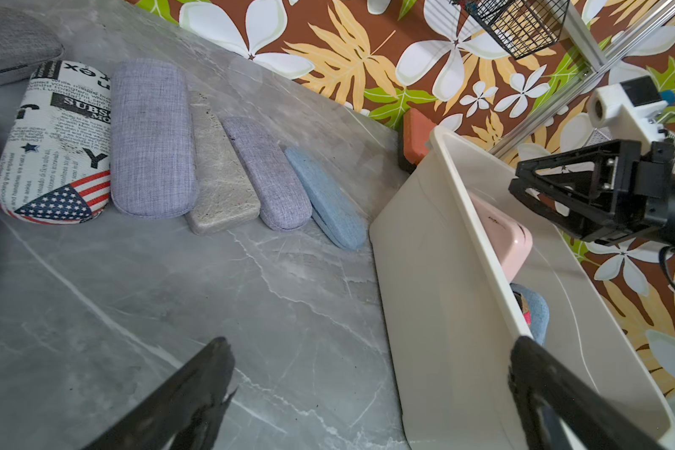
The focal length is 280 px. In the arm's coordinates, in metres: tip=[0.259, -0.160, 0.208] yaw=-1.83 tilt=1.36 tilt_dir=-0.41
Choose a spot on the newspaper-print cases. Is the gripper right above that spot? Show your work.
Newspaper-print cases: at (54, 152)
Spot straight below the gripper: (206, 449)
Gap right in the picture ≈ -0.181 m
Gap up in the picture ≈ 0.141 m
Picture right, in the arm's axes = (cos(yaw), sin(yaw)) = (cos(-1.83), sin(-1.83)) = (-0.256, -0.967)
Picture up, in the arm's axes = (-sin(yaw), cos(yaw)) = (0.967, -0.256)
Move = gap right * picture right + gap up * picture up = -0.181 * (-0.256, -0.967) + 0.141 * (0.967, -0.256) = (0.183, 0.139) m
Goal = tip + move = (0.259, -0.160) + (0.183, 0.139) = (0.442, -0.021) m
Distance to move = sqrt(0.183^2 + 0.139^2) = 0.230 m
Lined up (within 0.02 m)? 0.230 >= 0.02, so no
